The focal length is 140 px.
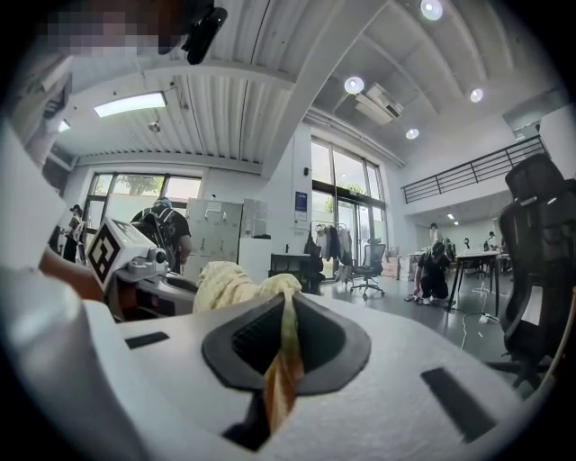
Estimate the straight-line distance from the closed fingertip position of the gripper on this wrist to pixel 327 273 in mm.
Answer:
3625

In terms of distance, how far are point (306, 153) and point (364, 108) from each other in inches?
106.82

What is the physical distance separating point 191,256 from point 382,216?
5961 mm

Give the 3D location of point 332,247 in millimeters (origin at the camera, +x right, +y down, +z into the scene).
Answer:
(993, 488, 2927)

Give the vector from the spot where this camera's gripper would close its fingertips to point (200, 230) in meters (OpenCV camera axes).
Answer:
(-1.374, 0.021, 1.801)

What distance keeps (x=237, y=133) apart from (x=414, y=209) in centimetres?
665.1

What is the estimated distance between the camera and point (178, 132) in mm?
1700

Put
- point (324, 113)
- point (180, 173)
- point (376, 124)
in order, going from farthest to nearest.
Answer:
point (376, 124)
point (324, 113)
point (180, 173)

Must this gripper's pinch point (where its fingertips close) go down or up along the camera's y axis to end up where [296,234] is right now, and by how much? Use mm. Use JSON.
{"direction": "down", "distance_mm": 147}

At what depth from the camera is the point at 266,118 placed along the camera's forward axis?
5.476 ft

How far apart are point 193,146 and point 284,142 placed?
1.86 metres

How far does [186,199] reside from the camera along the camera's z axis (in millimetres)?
2544

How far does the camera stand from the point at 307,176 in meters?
3.28

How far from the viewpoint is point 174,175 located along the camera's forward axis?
98.13 inches

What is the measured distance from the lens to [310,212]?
10.305 ft

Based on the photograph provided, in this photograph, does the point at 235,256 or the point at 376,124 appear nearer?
the point at 235,256

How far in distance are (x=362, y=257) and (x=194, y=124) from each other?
514.4 centimetres

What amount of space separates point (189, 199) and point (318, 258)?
2.68m

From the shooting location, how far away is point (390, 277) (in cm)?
339.3

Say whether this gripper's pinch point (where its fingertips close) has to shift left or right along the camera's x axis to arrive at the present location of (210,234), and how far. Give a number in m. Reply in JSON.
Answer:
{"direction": "left", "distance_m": 1.219}

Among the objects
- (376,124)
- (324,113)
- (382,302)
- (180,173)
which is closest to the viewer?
(382,302)

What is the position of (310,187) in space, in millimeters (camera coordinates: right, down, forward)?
(539, -931, 3250)

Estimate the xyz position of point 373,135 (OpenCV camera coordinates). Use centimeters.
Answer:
(335.0, -355.2, 425.0)

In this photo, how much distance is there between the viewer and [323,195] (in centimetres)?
373.8

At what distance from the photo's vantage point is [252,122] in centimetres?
173.6

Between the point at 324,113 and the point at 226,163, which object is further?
the point at 324,113
